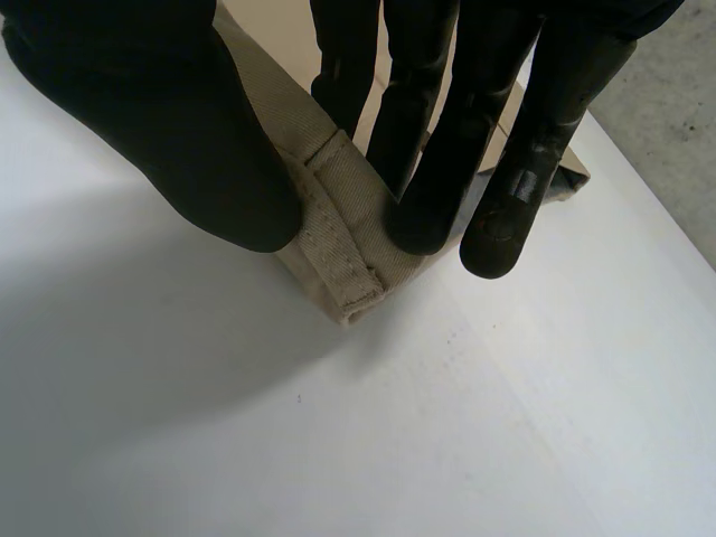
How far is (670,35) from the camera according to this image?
55.0 centimetres

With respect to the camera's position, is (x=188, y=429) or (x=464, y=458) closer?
(x=188, y=429)

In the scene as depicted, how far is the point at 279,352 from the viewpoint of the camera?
0.488 ft

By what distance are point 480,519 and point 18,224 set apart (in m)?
0.180

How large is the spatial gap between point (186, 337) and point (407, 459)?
8.6 centimetres

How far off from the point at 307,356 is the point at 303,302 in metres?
0.021

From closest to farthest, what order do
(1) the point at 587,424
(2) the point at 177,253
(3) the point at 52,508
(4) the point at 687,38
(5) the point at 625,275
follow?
(3) the point at 52,508 → (2) the point at 177,253 → (1) the point at 587,424 → (5) the point at 625,275 → (4) the point at 687,38

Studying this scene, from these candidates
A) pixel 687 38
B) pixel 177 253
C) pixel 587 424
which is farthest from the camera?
pixel 687 38

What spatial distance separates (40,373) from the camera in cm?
11.1

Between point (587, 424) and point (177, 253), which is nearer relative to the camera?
point (177, 253)

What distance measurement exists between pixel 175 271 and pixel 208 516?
7.3 centimetres

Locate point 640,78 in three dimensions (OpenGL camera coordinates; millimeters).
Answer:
(382, 248, -581)

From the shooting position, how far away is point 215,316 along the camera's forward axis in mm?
143

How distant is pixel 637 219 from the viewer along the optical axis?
472 millimetres

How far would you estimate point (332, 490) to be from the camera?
0.135m

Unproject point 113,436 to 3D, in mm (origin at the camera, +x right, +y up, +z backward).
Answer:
(-62, -44, -112)

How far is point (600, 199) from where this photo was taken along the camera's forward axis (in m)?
0.430

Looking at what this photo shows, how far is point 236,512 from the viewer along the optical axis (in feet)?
0.390

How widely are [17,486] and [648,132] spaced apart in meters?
0.721

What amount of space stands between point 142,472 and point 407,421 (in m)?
0.089

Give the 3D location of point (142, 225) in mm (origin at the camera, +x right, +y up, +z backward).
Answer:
(-70, 13, -146)

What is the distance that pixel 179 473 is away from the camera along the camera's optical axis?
116mm

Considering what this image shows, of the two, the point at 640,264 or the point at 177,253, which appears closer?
the point at 177,253
